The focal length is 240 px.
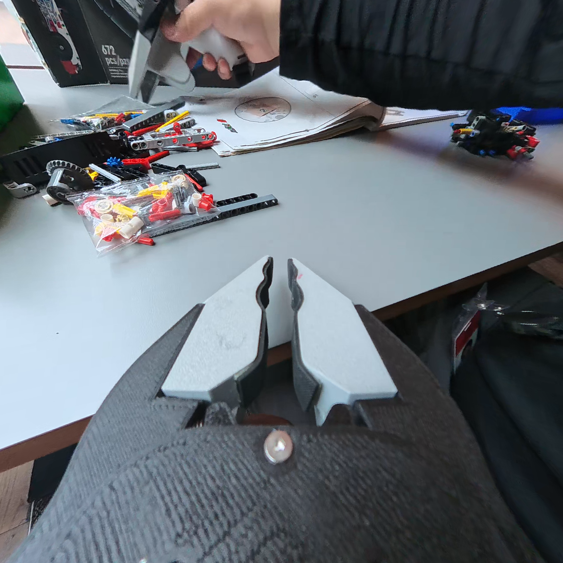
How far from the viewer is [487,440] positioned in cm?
17.5

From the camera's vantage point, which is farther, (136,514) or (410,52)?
(410,52)

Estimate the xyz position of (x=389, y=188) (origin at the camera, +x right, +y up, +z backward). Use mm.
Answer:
(122, 106, -267)

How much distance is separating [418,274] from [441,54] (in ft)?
0.700

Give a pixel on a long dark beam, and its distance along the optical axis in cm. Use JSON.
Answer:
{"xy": [243, 206], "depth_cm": 20.8}

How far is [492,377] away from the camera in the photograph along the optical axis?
184 mm

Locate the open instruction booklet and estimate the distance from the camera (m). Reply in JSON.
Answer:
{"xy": [292, 122], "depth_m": 0.335}

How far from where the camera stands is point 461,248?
214 mm

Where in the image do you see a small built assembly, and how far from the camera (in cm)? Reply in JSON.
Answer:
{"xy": [495, 135], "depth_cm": 34.2}

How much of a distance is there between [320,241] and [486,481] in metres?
0.171

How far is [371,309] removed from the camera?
0.535ft

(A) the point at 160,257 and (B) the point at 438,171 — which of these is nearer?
(A) the point at 160,257

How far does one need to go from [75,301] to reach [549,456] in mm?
305

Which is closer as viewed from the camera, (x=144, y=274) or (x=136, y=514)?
(x=136, y=514)

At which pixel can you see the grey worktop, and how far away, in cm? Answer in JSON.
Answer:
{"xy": [350, 219], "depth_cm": 22.4}

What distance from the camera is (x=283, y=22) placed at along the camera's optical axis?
245 mm

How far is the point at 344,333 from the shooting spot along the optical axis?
0.268ft

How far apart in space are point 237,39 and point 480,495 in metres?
0.407

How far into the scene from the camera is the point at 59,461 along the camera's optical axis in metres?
0.446

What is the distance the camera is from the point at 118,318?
141mm

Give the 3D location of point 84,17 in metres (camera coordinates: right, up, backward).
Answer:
(-0.270, 0.361, -0.323)
